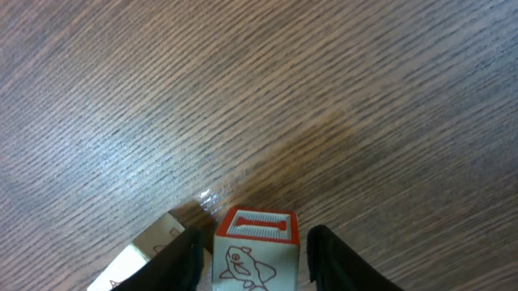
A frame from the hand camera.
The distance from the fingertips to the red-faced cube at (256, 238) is 7 mm.
